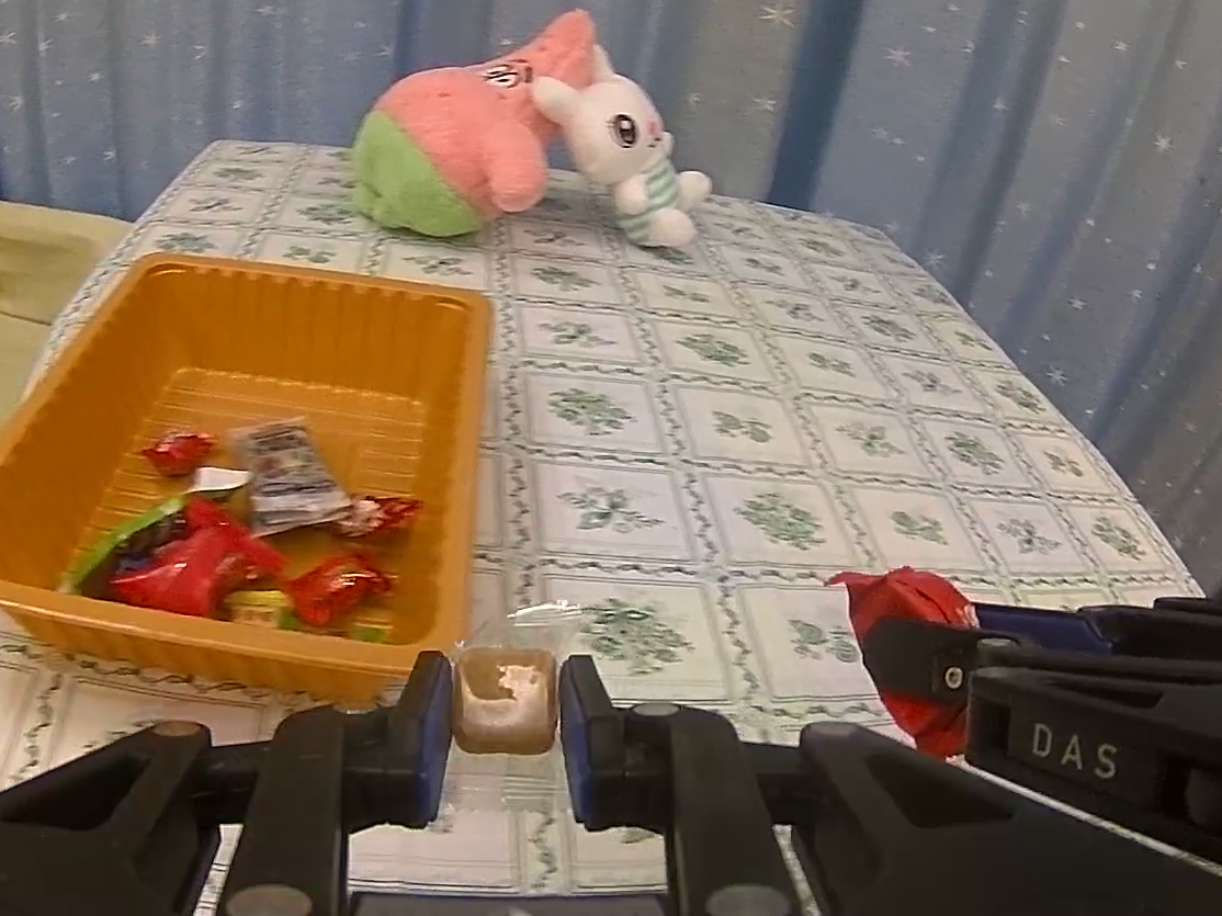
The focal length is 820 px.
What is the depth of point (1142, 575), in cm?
46.6
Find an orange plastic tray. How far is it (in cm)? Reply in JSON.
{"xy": [217, 346], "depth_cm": 47.4}
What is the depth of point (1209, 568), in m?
1.055
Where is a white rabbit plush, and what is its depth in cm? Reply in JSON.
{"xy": [620, 143], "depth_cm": 64.9}
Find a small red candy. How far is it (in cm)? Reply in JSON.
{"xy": [346, 578], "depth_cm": 34.9}
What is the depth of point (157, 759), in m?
0.085
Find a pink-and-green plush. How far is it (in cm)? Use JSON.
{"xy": [450, 153], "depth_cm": 60.3}
